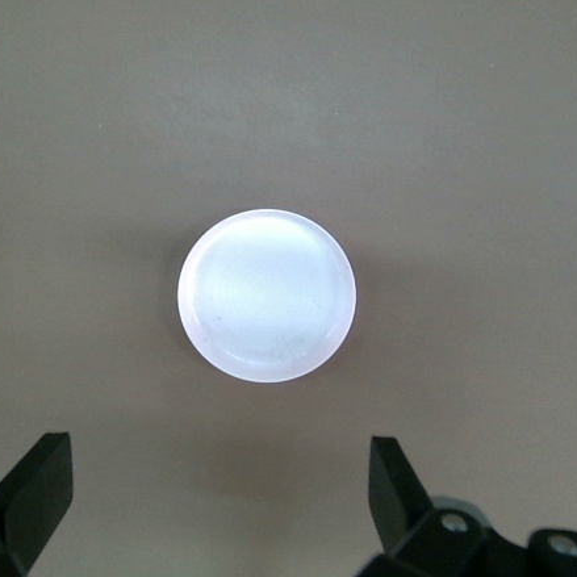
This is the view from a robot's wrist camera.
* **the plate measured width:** 7.3 inches.
